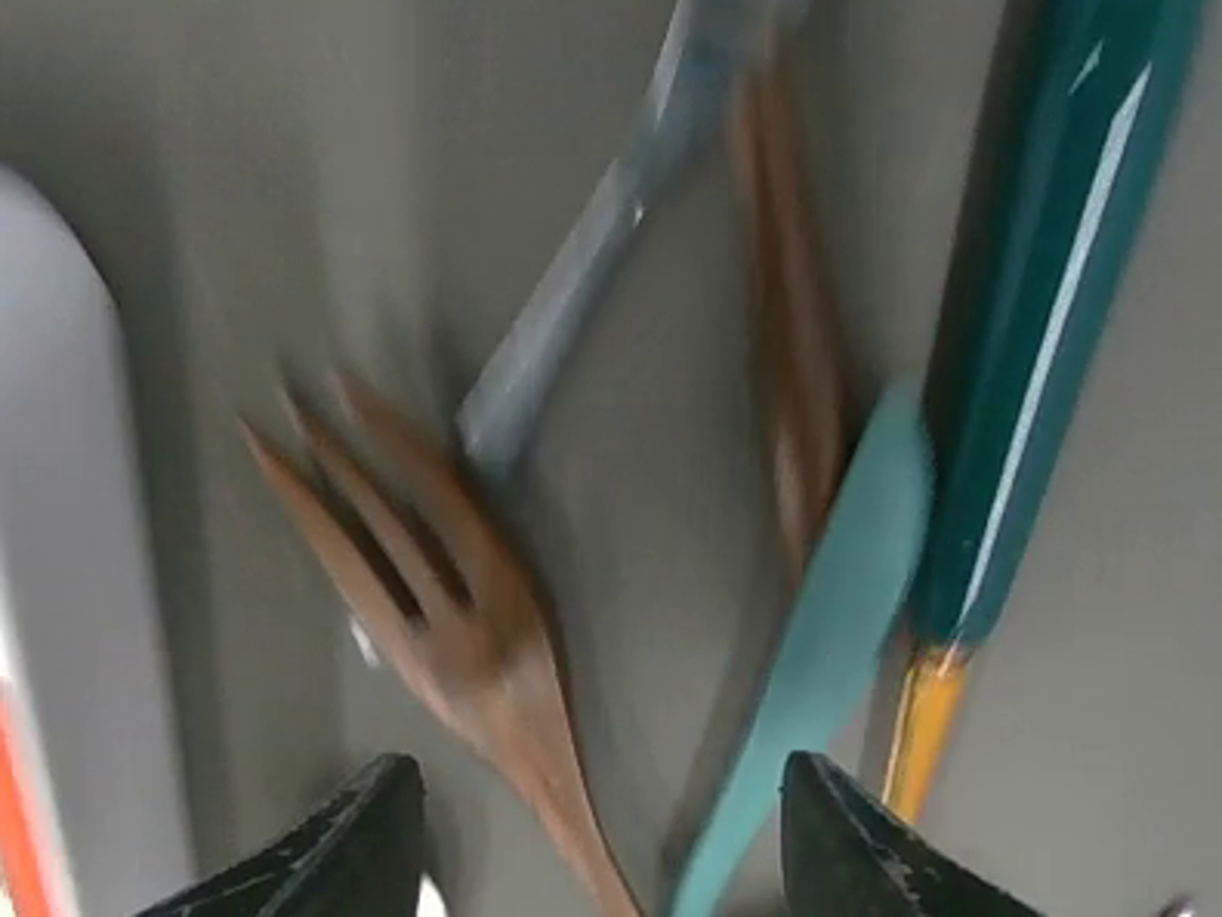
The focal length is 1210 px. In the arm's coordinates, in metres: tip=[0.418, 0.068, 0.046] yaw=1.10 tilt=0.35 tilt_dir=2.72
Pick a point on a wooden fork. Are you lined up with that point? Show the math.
Wooden fork: pixel (467, 640)
Going straight down, the gripper lands at: (604, 677)
Gap right in the picture ≈ -0.017 m
Gap up in the picture ≈ 0.009 m
Picture right, in the arm's axes = (cos(yaw), sin(yaw)) = (cos(1.10), sin(1.10)) = (0.454, 0.891)
Picture up, in the arm's axes = (-sin(yaw), cos(yaw)) = (-0.891, 0.454)
Move = gap right * picture right + gap up * picture up = -0.017 * (0.454, 0.891) + 0.009 * (-0.891, 0.454) = (-0.016, -0.011) m
Target = tip + move = (0.418, 0.068) + (-0.016, -0.011) = (0.402, 0.057) m
Distance to move = sqrt((-0.016)^2 + (-0.011)^2) = 0.019 m
Lined up (within 0.02 m)? 0.019 < 0.02, so yes
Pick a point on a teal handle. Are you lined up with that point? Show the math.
Teal handle: pixel (1127, 1)
Going straight down, the gripper lands at: (604, 677)
Gap right in the picture ≈ 0.050 m
Gap up in the picture ≈ 0.086 m
Picture right, in the arm's axes = (cos(yaw), sin(yaw)) = (cos(1.10), sin(1.10)) = (0.454, 0.891)
Picture up, in the arm's axes = (-sin(yaw), cos(yaw)) = (-0.891, 0.454)
Move = gap right * picture right + gap up * picture up = 0.050 * (0.454, 0.891) + 0.086 * (-0.891, 0.454) = (-0.054, 0.084) m
Target = tip + move = (0.418, 0.068) + (-0.054, 0.084) = (0.364, 0.152) m
Distance to move = sqrt((-0.054)^2 + 0.084^2) = 0.100 m
Lined up (within 0.02 m)? 0.100 >= 0.02, so no
